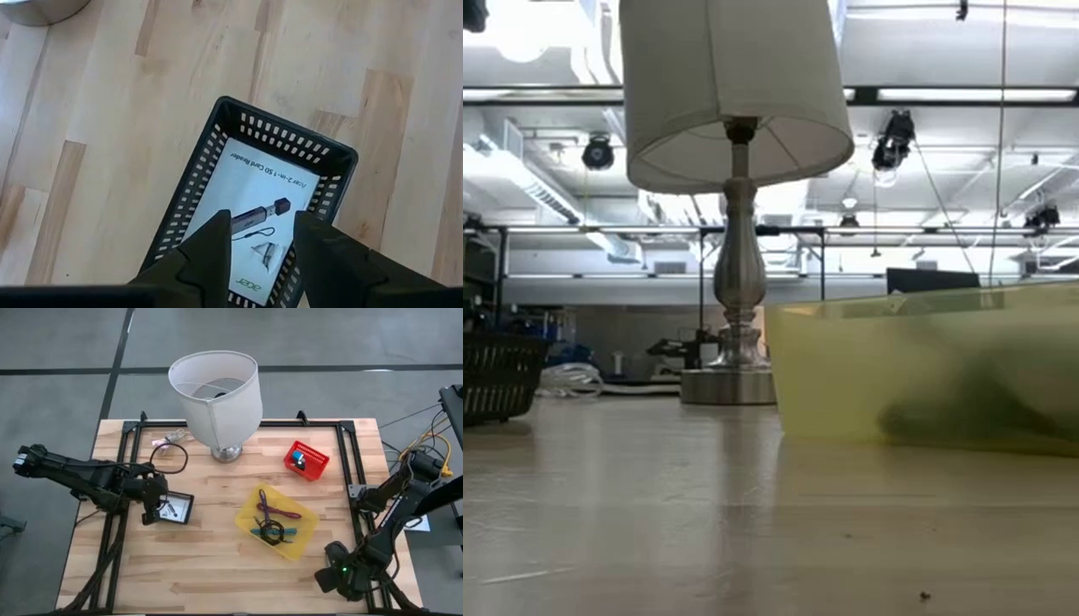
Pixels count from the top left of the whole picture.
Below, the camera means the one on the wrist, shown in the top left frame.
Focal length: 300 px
[request] Robot, how far forward along the approach axis is the white packet located at 259,227 from your fingertips? Measure in cm. Leave out the unit.
[reply] 12
[request] Which way, up or down in the wrist camera picture, should the jaws move so they point straight at the white packet located at 259,227?
[reply] down
